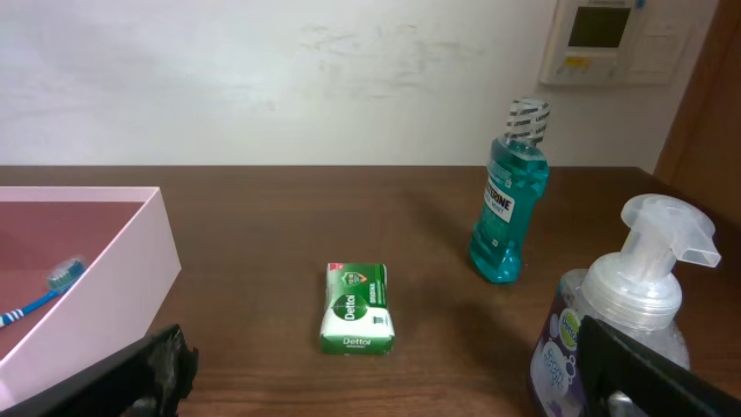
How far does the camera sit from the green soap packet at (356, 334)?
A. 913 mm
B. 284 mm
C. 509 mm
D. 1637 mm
B. 284 mm
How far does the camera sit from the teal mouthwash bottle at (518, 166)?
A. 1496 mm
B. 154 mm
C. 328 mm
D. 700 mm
C. 328 mm
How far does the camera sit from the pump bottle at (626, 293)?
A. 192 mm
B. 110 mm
A. 192 mm
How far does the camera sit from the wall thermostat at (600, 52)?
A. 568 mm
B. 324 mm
A. 568 mm
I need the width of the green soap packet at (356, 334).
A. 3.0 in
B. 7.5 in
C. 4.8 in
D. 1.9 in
D. 1.9 in
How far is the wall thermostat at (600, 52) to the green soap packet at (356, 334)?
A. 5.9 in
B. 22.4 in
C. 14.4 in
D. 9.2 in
B. 22.4 in
